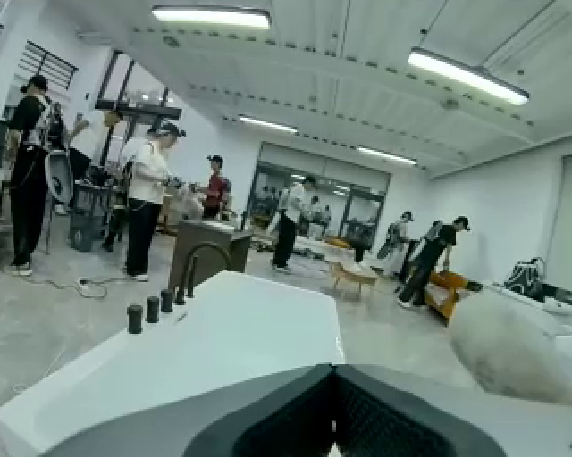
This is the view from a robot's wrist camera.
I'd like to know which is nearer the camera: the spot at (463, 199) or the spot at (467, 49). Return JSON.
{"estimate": "spot at (467, 49)"}

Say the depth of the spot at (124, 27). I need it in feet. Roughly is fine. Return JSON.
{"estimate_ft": 9}

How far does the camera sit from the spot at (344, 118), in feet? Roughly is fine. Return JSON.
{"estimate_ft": 15}

